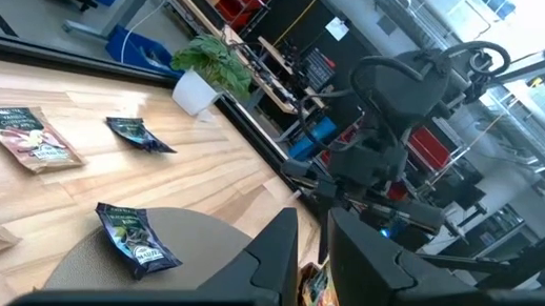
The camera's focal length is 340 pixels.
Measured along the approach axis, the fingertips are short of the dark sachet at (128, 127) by 323mm.
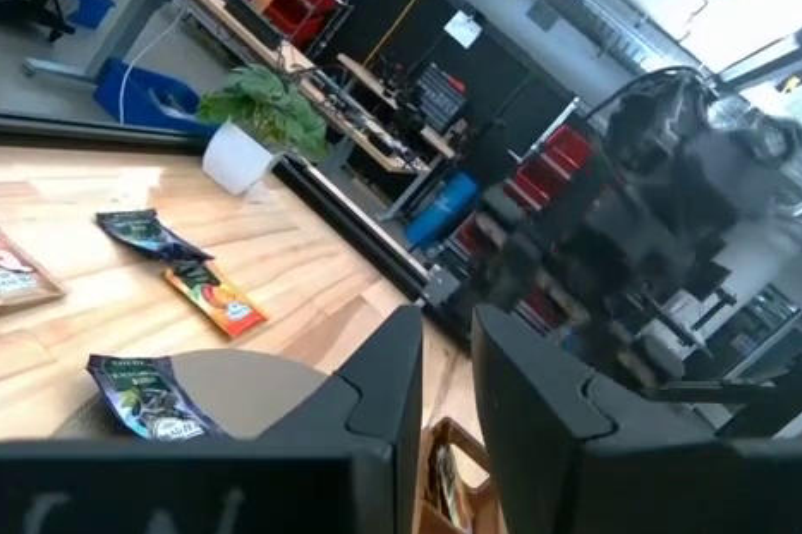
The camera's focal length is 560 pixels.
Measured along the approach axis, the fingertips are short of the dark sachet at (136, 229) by 316mm.
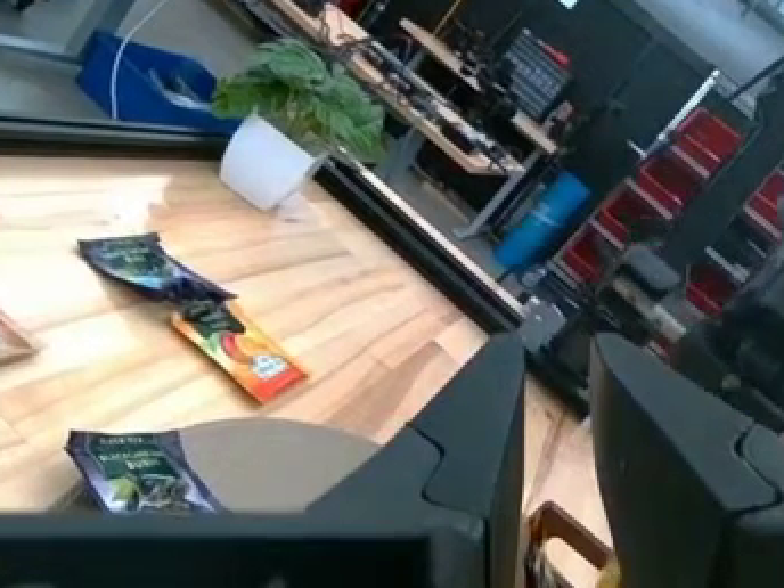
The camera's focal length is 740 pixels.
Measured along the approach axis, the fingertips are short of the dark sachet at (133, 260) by 310mm.
